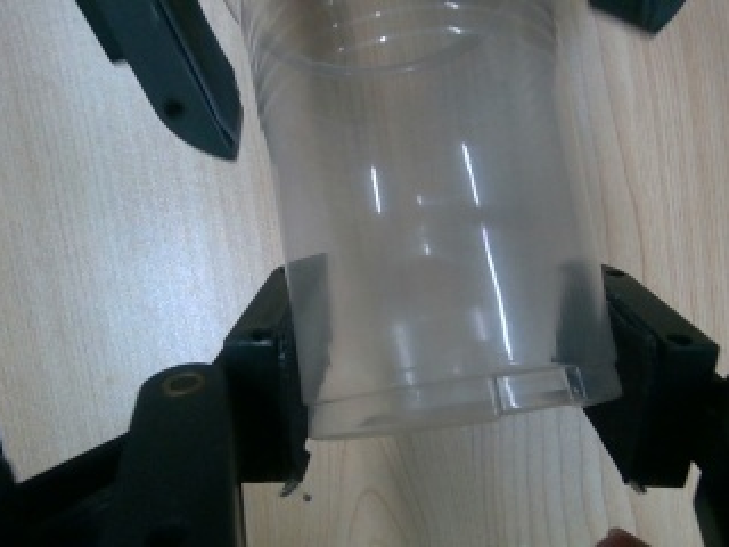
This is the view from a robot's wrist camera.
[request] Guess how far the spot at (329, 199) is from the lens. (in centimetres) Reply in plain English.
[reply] I'd say 7.7 cm.
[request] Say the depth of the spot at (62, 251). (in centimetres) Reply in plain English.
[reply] Maybe 18.1 cm.
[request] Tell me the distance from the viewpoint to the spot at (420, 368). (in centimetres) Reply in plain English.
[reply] I'd say 7.0 cm.
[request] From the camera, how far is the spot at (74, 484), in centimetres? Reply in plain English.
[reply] Looks like 6.7 cm.
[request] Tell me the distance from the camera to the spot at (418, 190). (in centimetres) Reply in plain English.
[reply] Looks like 7.3 cm.
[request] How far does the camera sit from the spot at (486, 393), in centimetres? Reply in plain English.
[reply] Close to 6.9 cm.
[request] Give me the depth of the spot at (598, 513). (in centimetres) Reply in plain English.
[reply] It's about 20.7 cm away.
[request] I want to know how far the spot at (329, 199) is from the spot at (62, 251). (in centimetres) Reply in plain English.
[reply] Best guess: 14.5 cm.
